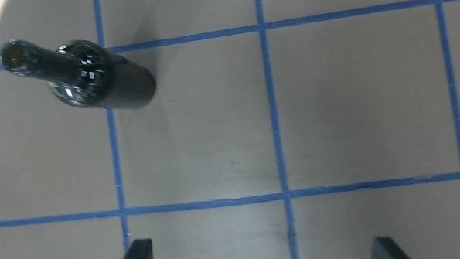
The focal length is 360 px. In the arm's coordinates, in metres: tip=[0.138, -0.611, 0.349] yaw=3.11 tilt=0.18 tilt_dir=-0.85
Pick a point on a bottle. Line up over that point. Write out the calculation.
Bottle: at (87, 76)
Spot straight below the gripper: (271, 164)
Gap right in the image ≈ -0.172 m
Gap up in the image ≈ 0.105 m
Image right, in the arm's axes = (cos(yaw), sin(yaw)) = (cos(3.11), sin(3.11)) = (-1.000, 0.032)
Image up, in the arm's axes = (-sin(yaw), cos(yaw)) = (-0.032, -1.000)
Move = gap right * image right + gap up * image up = -0.172 * (-1.000, 0.032) + 0.105 * (-0.032, -1.000) = (0.169, -0.111) m
New position = tip + move = (0.138, -0.611) + (0.169, -0.111) = (0.307, -0.722) m
Length of the move = sqrt(0.169^2 + (-0.111)^2) = 0.202 m
Lined up before the move (within 0.02 m)? 0.202 >= 0.02, so no
